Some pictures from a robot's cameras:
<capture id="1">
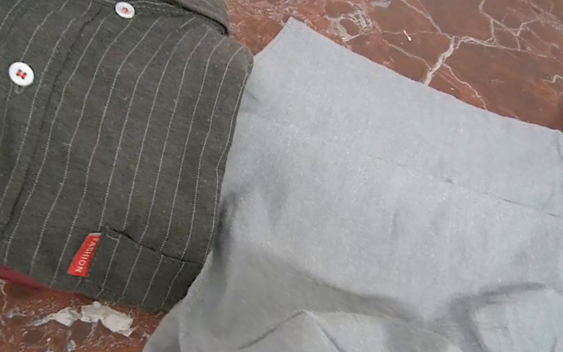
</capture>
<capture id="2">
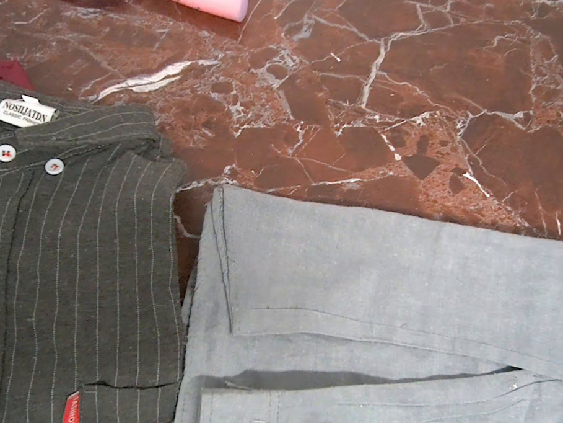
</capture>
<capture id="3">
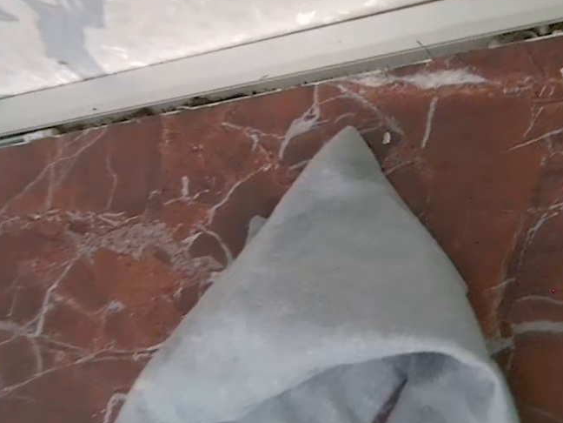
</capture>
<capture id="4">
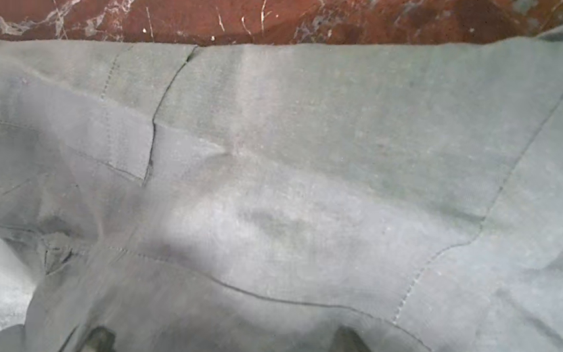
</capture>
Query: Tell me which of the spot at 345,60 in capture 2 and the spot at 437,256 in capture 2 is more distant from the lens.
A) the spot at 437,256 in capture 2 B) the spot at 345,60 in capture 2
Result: B
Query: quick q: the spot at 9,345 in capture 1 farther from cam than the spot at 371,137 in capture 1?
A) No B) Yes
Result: A
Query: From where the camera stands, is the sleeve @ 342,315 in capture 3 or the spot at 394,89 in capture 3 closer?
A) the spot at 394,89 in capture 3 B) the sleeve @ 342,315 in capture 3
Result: B
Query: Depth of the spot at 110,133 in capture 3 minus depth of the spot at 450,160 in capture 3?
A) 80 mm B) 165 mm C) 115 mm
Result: A
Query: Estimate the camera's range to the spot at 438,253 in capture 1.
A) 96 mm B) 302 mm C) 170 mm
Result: B
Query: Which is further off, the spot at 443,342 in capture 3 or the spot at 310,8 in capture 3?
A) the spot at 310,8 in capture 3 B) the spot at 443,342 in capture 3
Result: A
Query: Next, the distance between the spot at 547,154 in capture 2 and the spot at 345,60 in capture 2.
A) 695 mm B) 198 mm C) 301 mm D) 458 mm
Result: B
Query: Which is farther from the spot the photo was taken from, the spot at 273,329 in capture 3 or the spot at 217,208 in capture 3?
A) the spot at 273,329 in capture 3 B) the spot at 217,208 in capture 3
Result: B
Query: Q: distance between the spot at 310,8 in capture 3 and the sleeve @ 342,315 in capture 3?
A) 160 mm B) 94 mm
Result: A
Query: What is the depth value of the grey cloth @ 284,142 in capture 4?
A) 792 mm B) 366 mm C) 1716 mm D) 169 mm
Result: D
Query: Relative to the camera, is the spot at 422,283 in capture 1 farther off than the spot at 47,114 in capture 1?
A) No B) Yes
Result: B
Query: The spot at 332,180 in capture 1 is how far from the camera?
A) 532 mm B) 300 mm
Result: B
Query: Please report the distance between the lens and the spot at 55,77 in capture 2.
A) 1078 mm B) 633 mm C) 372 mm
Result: C
